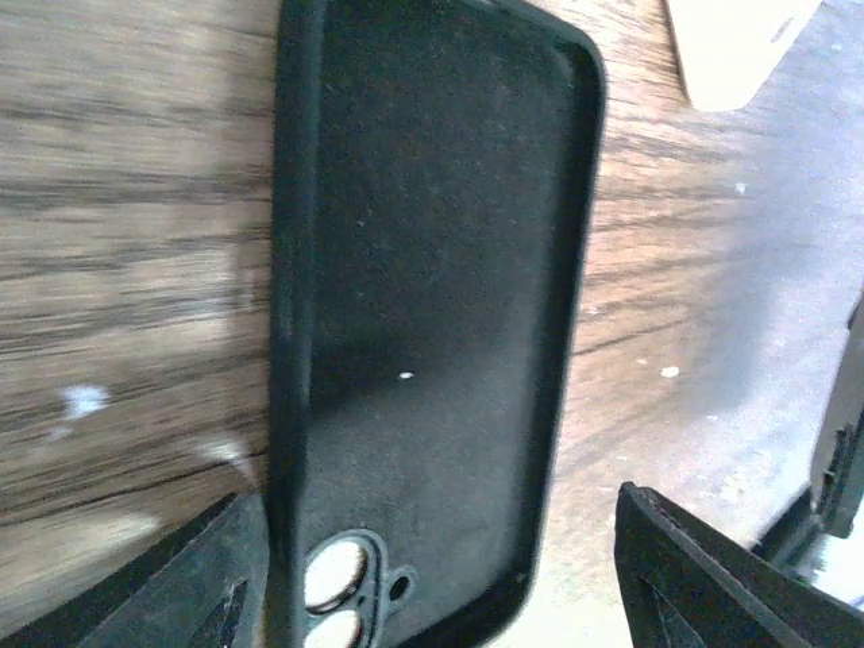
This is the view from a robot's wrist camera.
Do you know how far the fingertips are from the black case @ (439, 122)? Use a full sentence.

The separation between the fingertips and the black case @ (439, 122) measures 3.0 in.

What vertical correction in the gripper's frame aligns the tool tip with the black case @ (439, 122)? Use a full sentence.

For the arm to point straight at the black case @ (439, 122), its up/down shift in gripper coordinates is 2.5 in up.

